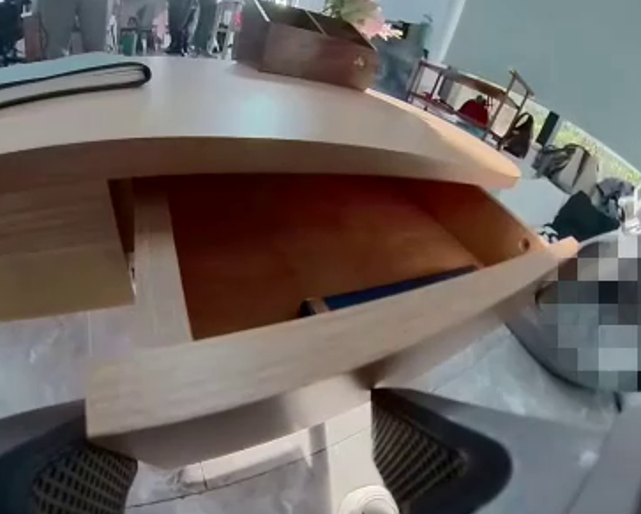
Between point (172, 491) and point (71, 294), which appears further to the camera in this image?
point (172, 491)

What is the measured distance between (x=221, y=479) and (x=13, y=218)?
1.401 feet

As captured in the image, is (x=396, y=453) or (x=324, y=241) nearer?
(x=396, y=453)

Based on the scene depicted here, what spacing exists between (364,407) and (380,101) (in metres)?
0.514

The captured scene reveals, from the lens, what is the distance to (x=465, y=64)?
162.7cm

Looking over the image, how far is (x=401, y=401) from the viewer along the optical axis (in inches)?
3.04

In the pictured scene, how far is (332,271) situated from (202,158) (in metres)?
0.136

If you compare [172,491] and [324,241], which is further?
[172,491]

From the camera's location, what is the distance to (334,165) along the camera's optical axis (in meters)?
0.121

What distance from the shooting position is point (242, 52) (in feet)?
1.237

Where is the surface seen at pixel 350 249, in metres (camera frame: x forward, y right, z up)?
(0.229, 0.025, 0.006)

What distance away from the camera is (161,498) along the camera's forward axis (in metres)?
0.252

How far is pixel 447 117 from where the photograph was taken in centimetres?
165.6

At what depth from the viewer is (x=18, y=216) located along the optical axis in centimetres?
7.6

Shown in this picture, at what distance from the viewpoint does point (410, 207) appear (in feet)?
1.068

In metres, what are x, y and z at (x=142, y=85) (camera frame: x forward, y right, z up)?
(0.133, -0.112, 0.118)

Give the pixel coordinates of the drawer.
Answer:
[306, 348]

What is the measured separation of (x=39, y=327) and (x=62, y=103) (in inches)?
20.63
